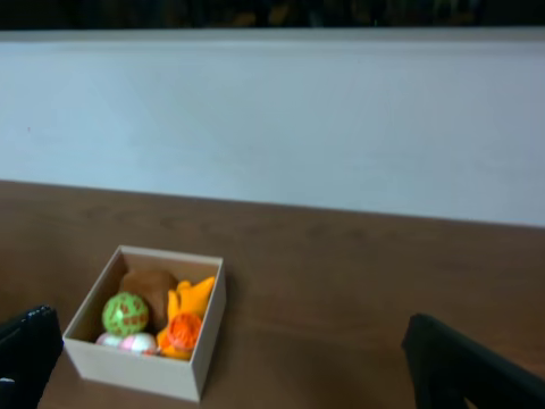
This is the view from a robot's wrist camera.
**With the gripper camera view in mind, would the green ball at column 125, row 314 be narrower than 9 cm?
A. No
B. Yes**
B

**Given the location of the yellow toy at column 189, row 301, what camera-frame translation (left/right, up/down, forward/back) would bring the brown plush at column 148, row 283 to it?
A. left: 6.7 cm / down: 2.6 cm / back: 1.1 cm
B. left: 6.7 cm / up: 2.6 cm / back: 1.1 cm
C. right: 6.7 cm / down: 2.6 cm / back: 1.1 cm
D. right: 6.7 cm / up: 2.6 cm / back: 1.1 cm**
C

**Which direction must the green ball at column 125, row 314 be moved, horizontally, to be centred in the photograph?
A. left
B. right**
B

